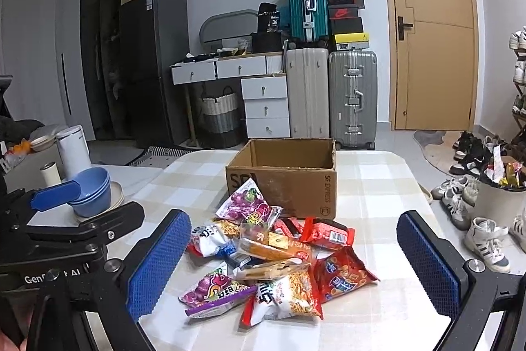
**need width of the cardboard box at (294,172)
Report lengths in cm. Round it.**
The cardboard box at (294,172): about 22 cm.

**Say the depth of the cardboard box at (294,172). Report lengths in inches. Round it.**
Roughly 18 in.

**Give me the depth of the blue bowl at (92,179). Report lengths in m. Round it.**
The blue bowl at (92,179) sits about 0.65 m away.

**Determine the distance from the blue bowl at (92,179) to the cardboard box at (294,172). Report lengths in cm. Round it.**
That's roughly 72 cm.

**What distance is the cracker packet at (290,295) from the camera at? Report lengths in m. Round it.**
About 0.28 m.

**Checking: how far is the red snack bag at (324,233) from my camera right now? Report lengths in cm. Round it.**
It's about 41 cm away.

